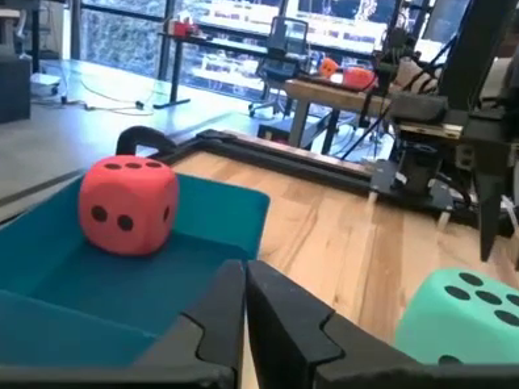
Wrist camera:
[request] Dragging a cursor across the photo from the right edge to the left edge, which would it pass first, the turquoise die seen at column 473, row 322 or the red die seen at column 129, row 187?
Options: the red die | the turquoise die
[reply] the turquoise die
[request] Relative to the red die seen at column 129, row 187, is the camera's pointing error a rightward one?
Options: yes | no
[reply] yes
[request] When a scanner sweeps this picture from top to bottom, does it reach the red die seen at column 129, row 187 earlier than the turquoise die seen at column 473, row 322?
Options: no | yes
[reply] yes
